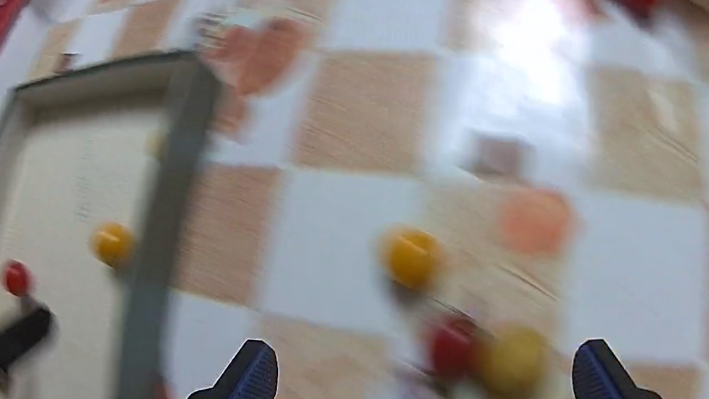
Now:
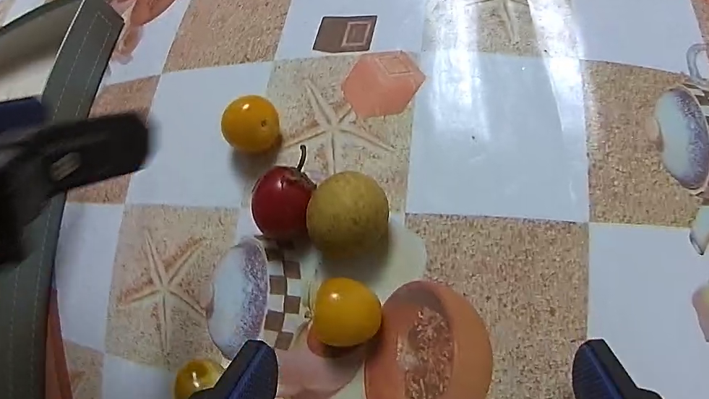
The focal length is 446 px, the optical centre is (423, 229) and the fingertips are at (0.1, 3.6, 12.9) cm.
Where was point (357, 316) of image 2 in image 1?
out of view
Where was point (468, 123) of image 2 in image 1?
[612, 267]
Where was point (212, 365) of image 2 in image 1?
out of view
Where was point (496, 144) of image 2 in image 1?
[635, 289]
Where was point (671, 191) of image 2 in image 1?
out of view
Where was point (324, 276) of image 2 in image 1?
out of view
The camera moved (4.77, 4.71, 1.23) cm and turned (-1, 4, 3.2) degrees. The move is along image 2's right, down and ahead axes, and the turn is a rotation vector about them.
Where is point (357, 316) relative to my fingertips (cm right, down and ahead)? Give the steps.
Match in image 1: out of view, so can't triangulate
Depth ≈ 13.0 cm
Right of the camera = (x − centre x) × depth ÷ focal length = (357 − 423) × 13.0 ÷ 446 = -1.9 cm
Down from the camera = (y − centre y) × depth ÷ focal length = (316 − 229) × 13.0 ÷ 446 = 2.5 cm
Offset = (right, down, depth) − fingertips = (-1.9, 2.5, 13.0) − (0.1, 3.6, 12.9) = (-2.0, -1.1, 0.1) cm
Would the fingertips close on that exact spot? maybe
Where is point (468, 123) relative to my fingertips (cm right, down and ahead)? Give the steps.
Match in image 1: (612, 267)
Lens distortion: small
Without the rotation = (612, 267) rotated by (1, -4, -3.2) degrees = (578, 249)
Parallax in y = 249 − 123 = 126 px
Pixels from centre = 249 − 229 = 20 px
Depth = (focal length × move down − pixels from centre × move ahead) ÷ parallax = (446 × 4.71 − 20 × 1.23) ÷ 126 = (2100.66 − 24.6) ÷ 126 = 2076.06 ÷ 126 = 16.5 cm
Right of the camera = (x − centre x) × depth ÷ focal length = (468 − 423) × 16.5 ÷ 446 = 1.7 cm
Down from the camera = (y − centre y) × depth ÷ focal length = (123 − 229) × 16.5 ÷ 446 = -3.9 cm
Offset = (right, down, depth) − fingertips = (1.7, -3.9, 16.5) − (0.1, 3.6, 12.9) = (1.6, -7.5, 3.6) cm
Would the fingertips close on that exact spot? no
